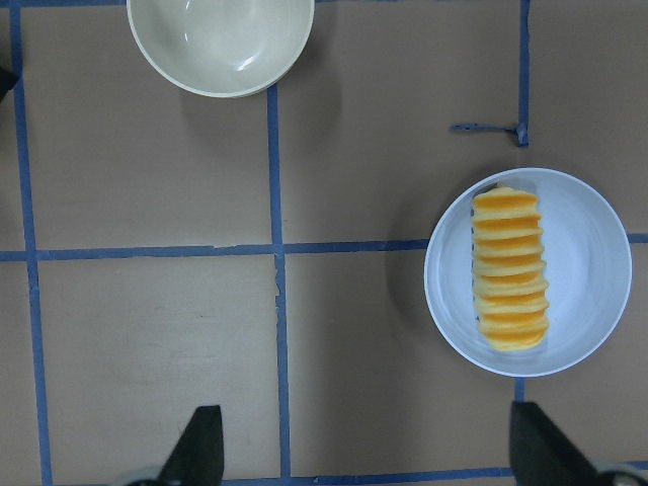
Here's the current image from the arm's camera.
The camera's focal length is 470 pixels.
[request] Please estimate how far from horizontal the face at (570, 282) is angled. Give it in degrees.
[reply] around 6°
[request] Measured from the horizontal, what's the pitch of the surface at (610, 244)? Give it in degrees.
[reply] around 47°
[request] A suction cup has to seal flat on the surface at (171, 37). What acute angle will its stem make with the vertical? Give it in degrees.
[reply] around 59°
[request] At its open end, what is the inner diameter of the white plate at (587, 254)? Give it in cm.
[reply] around 18.2 cm
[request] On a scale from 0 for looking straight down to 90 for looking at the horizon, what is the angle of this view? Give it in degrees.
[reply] around 6°
